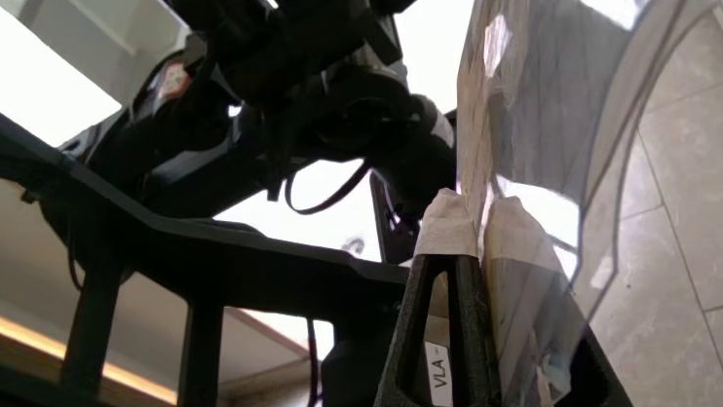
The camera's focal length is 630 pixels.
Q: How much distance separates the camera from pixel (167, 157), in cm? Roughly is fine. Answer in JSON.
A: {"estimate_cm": 55}
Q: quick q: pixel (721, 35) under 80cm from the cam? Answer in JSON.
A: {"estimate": false}
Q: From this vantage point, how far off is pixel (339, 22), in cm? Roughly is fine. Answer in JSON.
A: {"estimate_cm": 46}
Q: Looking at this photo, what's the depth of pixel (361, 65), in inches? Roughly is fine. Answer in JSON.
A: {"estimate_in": 20}
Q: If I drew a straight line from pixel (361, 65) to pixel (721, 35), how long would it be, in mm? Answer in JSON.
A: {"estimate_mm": 1557}
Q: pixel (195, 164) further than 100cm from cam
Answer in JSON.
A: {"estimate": false}
